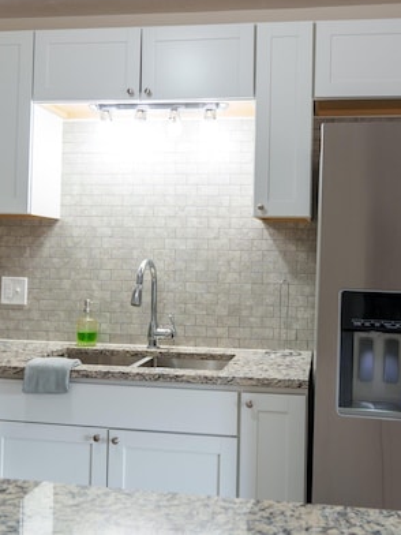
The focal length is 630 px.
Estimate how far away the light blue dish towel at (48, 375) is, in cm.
222.3
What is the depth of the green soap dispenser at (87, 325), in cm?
280.1
